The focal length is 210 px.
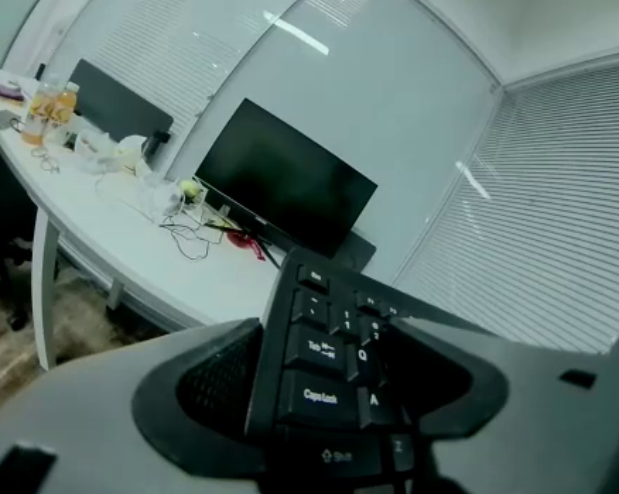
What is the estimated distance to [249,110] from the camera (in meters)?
0.687

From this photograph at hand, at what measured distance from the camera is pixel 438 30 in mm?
721

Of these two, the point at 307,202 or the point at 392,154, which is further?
the point at 392,154

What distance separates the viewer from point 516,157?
0.709 metres

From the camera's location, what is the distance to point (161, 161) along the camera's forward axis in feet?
2.764

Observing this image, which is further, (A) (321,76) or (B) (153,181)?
(A) (321,76)

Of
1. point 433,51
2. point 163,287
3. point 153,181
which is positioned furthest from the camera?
point 433,51

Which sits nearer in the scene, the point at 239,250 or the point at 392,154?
the point at 239,250

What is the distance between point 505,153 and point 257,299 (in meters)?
1.303

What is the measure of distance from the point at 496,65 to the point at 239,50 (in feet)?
5.040

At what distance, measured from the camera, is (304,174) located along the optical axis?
0.758m

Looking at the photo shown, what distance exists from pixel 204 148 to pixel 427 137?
1.114 m

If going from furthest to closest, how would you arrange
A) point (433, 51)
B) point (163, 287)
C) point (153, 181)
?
point (433, 51) → point (153, 181) → point (163, 287)

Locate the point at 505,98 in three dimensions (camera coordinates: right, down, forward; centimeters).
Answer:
(123.7, -90.8, 82.8)

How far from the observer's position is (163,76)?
2.357ft

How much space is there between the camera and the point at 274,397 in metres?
0.078

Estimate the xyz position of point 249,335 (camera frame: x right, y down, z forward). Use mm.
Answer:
(-27, 40, 94)

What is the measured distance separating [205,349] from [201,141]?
40.83 inches

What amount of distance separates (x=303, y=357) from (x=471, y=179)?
1.287 metres

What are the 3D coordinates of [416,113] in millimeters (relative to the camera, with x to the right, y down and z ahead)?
(545, -677, 882)

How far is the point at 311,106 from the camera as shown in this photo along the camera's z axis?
843 mm

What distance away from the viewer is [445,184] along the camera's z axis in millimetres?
1011

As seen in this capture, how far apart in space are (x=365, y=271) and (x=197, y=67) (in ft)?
4.325
